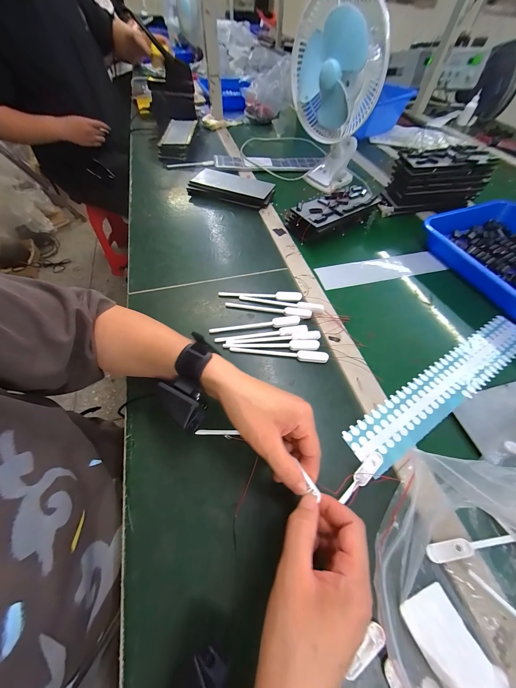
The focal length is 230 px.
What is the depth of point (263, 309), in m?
0.393
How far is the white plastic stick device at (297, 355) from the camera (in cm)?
35.1
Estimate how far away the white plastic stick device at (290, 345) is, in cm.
35.5
